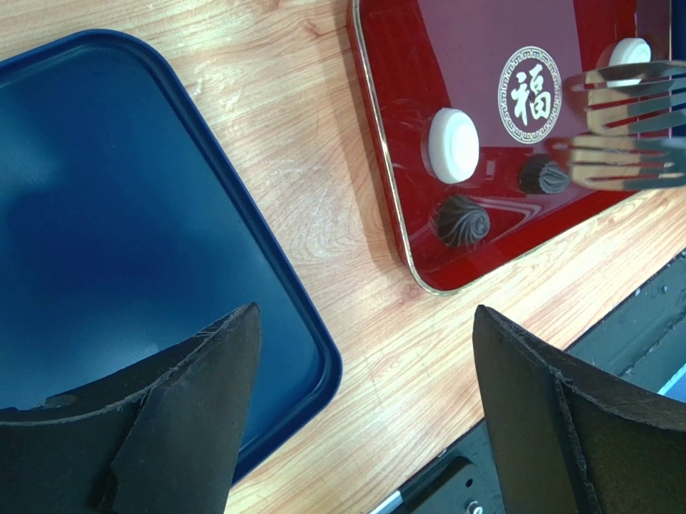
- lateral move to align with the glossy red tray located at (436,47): 1.4 inches to the right
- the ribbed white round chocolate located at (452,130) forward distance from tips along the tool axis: 4.9 inches
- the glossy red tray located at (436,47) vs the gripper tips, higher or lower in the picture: higher
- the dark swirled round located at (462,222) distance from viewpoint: 9.8 inches
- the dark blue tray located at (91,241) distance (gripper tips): 4.4 inches
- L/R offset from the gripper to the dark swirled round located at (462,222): 2.0 inches to the right
